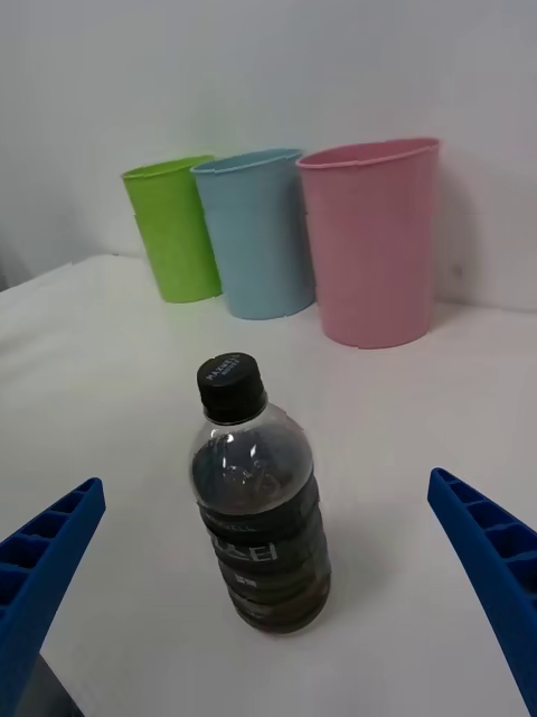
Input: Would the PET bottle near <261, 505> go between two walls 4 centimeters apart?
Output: no
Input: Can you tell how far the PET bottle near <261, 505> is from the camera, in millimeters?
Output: 215 millimeters
